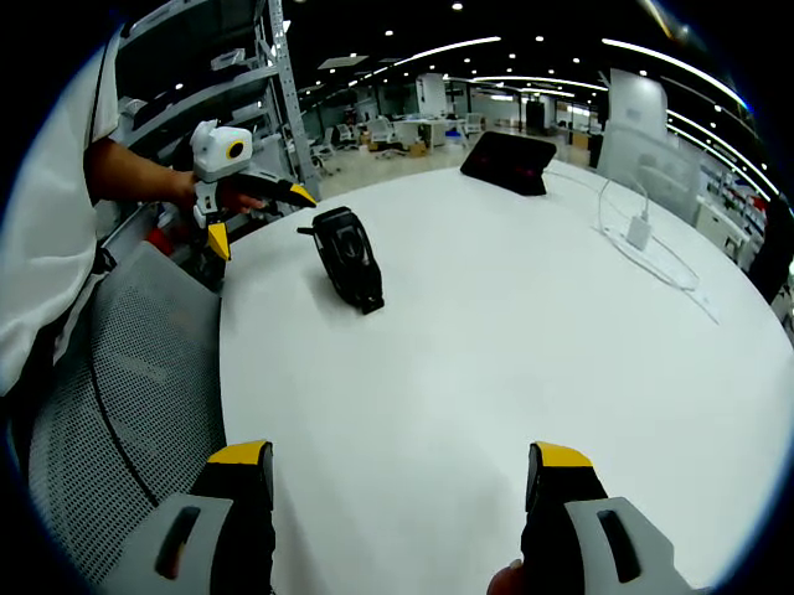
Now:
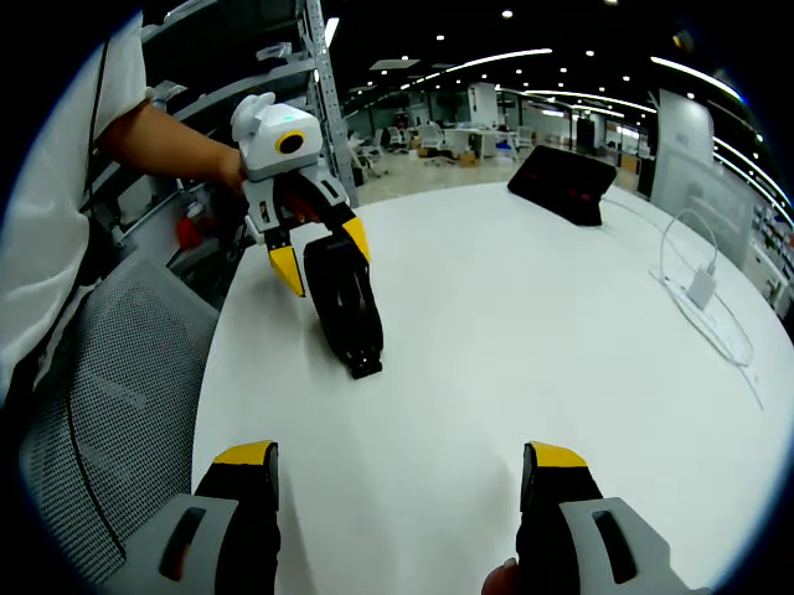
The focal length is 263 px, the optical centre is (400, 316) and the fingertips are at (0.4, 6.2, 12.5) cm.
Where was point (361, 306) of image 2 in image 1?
[365, 260]
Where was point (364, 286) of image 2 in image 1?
[365, 242]
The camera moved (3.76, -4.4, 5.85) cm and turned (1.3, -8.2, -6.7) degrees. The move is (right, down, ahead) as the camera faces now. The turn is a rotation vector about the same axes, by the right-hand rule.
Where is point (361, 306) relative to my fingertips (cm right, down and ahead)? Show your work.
In image 1: (365, 260)
Lens distortion: small
With the camera's turn undone = (365, 260) rotated by (-1.3, 8.2, 6.7) degrees = (409, 265)
Shift in x = 409 - 361 = 48 px
Pixels from centre = 409 - 400 = 9 px
Depth = (focal length · move right - pixels from centre · move ahead) / shift = (263 · 3.76 - 9 · 5.85) / 48 = (988.88 - 52.65) / 48 = 936.23 / 48 = 19.5 cm
Right of the camera = (x - centre x) · depth / focal length = (361 - 400) · 19.5 / 263 = -2.9 cm
Down from the camera = (y - centre y) · depth / focal length = (306 - 316) · 19.5 / 263 = -0.7 cm
From the fingertips = (right, down, depth) - fingertips = (-2.9, -0.7, 19.5) - (0.4, 6.2, 12.5) = (-3.3, -6.9, 7.0) cm
Between the fingers? no
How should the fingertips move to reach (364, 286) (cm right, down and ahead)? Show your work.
In image 1: (365, 242)
Lens distortion: small
With the camera's turn undone = (365, 242) rotated by (-1.3, 8.2, 6.7) degrees = (411, 248)
Shift in x = 411 - 364 = 47 px
Pixels from centre = 411 - 400 = 11 px
Depth = (focal length · move right - pixels from centre · move ahead) / shift = (263 · 3.76 - 11 · 5.85) / 47 = (988.88 - 64.35) / 47 = 924.53 / 47 = 19.7 cm
Right of the camera = (x - centre x) · depth / focal length = (364 - 400) · 19.7 / 263 = -2.7 cm
Down from the camera = (y - centre y) · depth / focal length = (286 - 316) · 19.7 / 263 = -2.2 cm
From the fingertips = (right, down, depth) - fingertips = (-2.7, -2.2, 19.7) - (0.4, 6.2, 12.5) = (-3.1, -8.4, 7.2) cm
Between the fingers? no
